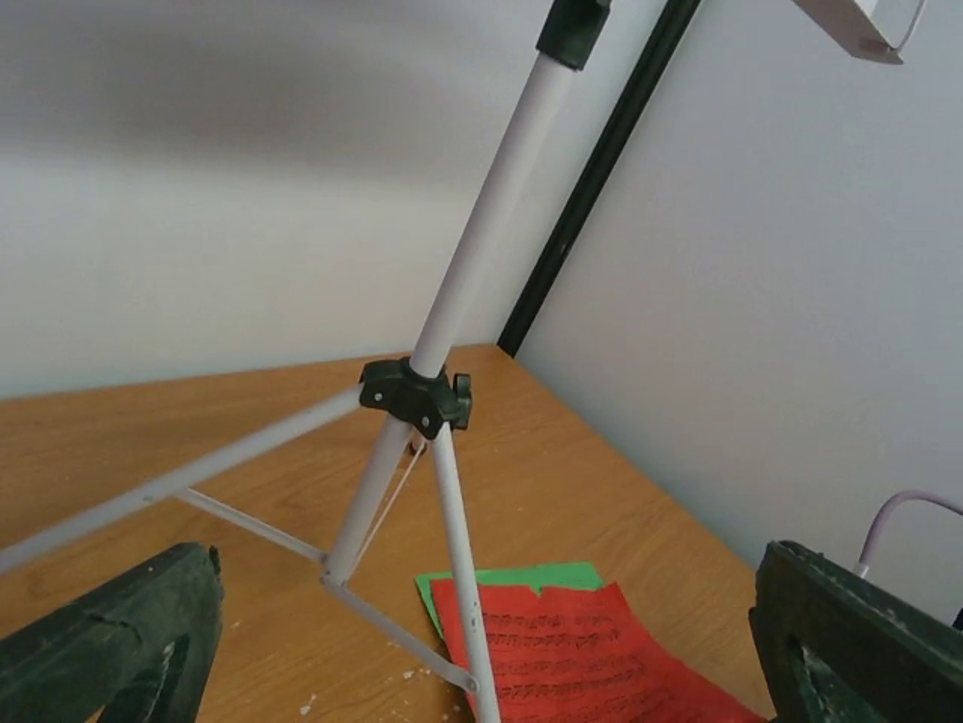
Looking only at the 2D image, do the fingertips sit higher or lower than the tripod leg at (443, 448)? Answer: lower
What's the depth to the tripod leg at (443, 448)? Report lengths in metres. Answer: approximately 0.339 m
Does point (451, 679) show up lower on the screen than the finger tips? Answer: yes
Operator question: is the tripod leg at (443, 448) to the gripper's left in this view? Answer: yes
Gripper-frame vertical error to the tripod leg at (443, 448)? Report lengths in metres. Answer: down: 0.115 m
